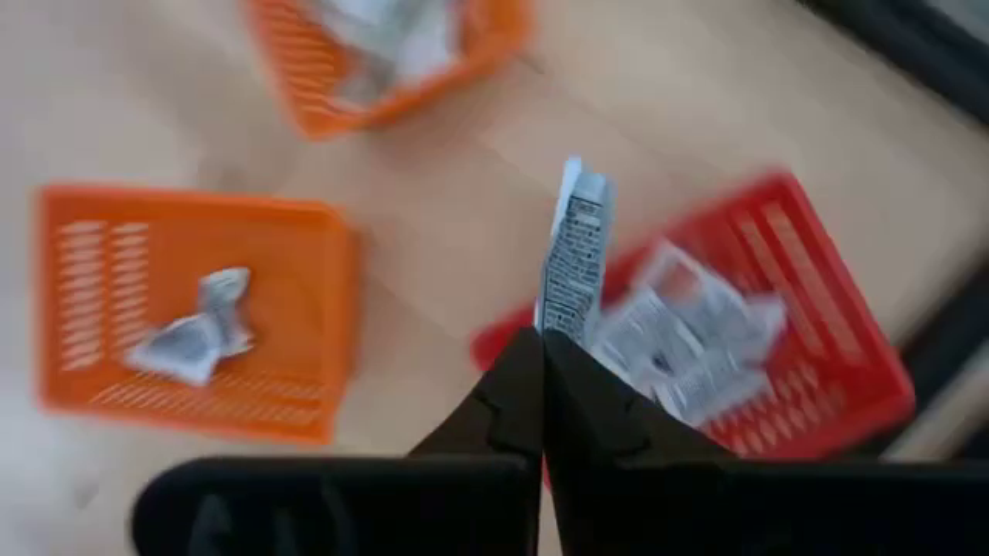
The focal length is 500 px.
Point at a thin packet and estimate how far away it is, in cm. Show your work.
Pixel: (567, 303)
Edge pixels: (550, 246), (605, 257)
Size in the image = √((605 − 550)² + (257 − 246)²) = 56 px
Real size ≈ 1.4 cm
Distance from the camera = focal length × real size / size in the image = 500 × 1.4 / 56 = 12.5 cm
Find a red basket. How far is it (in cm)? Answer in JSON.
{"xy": [839, 396], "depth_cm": 22.7}
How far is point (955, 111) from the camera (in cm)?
24.4
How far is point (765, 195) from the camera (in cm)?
21.1
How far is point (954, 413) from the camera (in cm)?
25.1
